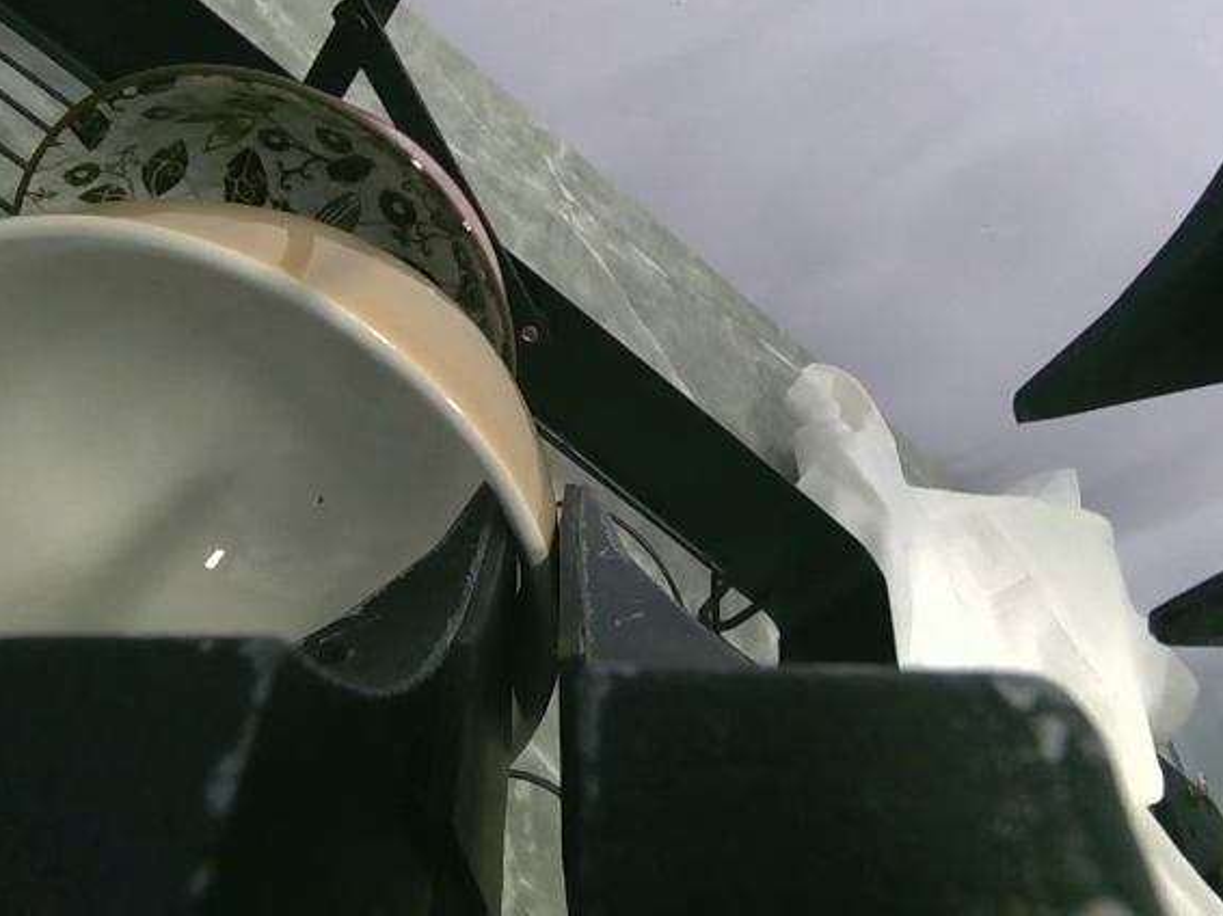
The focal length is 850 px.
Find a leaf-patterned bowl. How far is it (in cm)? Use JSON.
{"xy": [260, 150], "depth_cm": 19.8}
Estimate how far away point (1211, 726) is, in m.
0.667
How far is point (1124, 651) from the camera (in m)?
0.475
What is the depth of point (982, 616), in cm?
47.2
